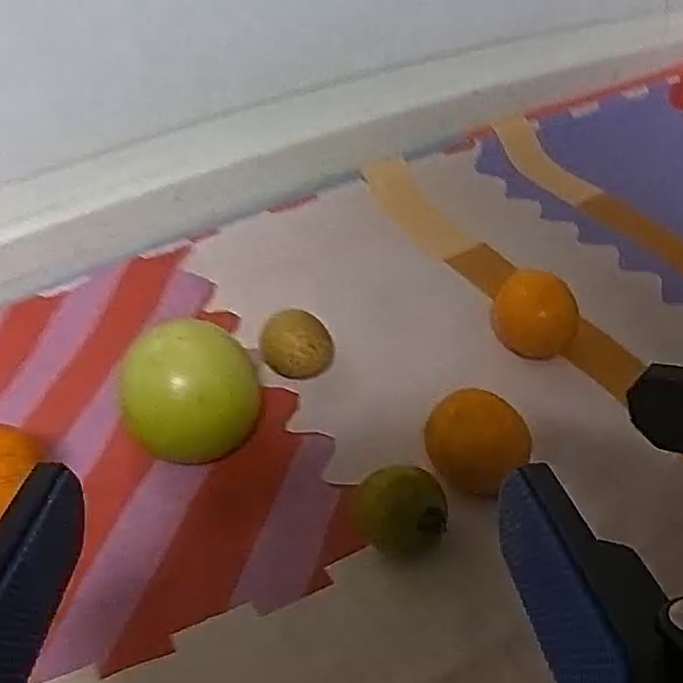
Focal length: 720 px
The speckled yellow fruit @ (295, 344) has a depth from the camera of 267 millimeters.
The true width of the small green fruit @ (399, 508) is 27 millimeters.
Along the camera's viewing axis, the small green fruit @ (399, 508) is 196 millimeters out.
